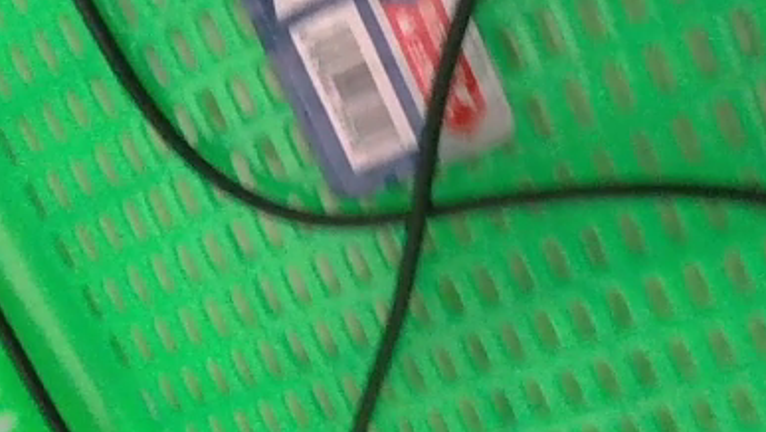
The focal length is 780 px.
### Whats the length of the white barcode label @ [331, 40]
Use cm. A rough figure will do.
3 cm

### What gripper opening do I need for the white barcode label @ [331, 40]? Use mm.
12 mm

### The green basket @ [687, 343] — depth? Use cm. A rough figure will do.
13 cm

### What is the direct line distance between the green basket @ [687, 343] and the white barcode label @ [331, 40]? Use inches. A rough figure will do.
3 in

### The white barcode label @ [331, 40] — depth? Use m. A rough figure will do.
0.13 m

